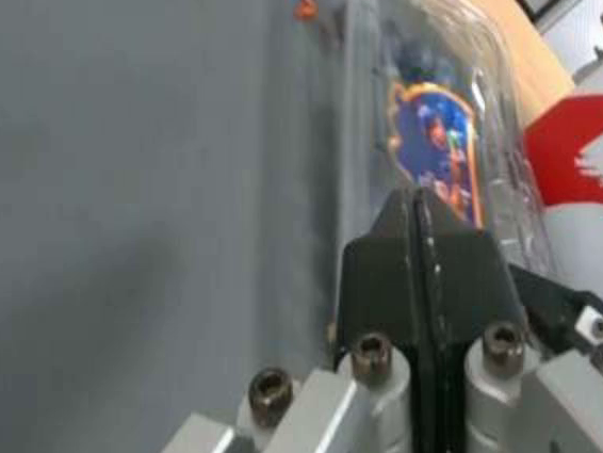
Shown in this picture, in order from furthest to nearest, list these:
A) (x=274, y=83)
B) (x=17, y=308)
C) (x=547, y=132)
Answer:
(x=547, y=132), (x=274, y=83), (x=17, y=308)

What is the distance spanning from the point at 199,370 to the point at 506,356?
0.295 feet

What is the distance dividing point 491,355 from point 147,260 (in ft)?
0.326

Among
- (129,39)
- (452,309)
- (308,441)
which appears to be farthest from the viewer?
(129,39)

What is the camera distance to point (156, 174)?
0.164 m

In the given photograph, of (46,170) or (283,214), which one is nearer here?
(46,170)

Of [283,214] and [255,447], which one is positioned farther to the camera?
[283,214]

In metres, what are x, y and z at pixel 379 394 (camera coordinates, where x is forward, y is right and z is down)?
(0.092, 0.014, 0.022)

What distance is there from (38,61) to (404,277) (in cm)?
11.2

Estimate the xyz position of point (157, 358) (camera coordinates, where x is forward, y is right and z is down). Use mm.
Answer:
(144, -37, 26)

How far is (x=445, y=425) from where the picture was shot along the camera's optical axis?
0.332 ft

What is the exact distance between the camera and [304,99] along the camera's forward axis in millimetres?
230

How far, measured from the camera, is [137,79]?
17.3cm

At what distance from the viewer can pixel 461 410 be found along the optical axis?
100 millimetres

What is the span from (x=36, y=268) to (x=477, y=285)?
10.3cm

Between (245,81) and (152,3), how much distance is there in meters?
0.040

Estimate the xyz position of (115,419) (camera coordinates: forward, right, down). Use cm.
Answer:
(13.2, -4.4, 3.4)

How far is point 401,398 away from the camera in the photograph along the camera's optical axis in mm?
91

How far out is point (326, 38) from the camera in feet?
0.866

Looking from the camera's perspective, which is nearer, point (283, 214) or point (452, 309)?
point (452, 309)

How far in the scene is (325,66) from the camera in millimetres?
252

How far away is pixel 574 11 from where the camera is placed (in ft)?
8.961

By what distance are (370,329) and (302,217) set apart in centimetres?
9.9
